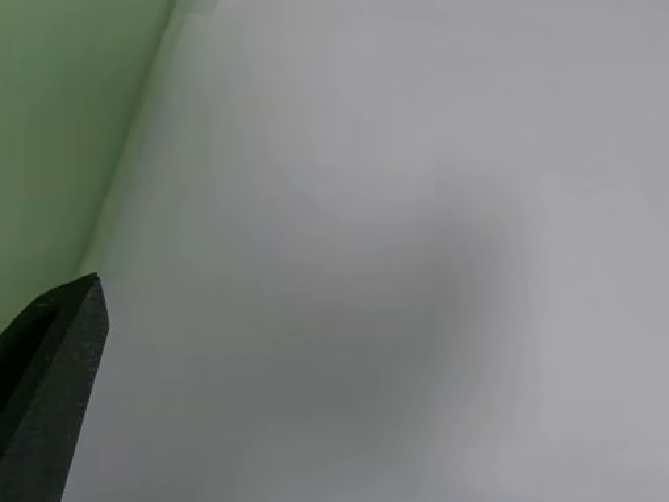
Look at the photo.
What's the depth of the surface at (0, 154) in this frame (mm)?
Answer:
Roughly 229 mm.
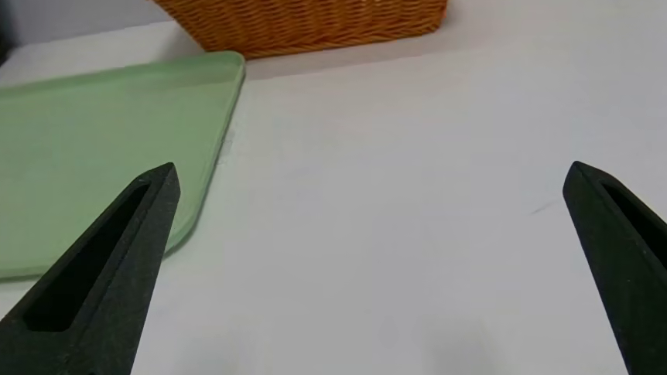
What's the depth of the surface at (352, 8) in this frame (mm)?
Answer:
Roughly 440 mm.
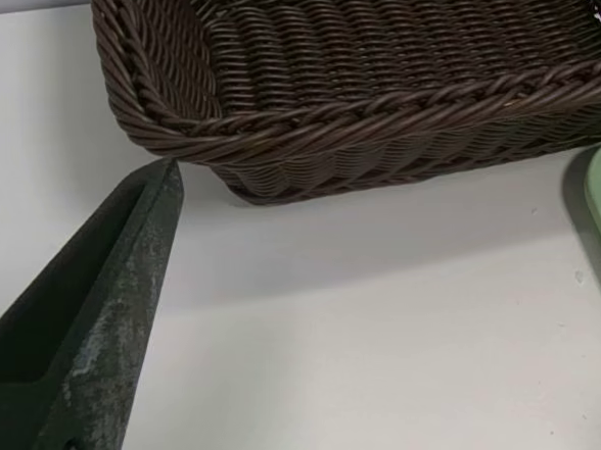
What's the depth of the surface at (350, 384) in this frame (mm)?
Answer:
Roughly 285 mm.
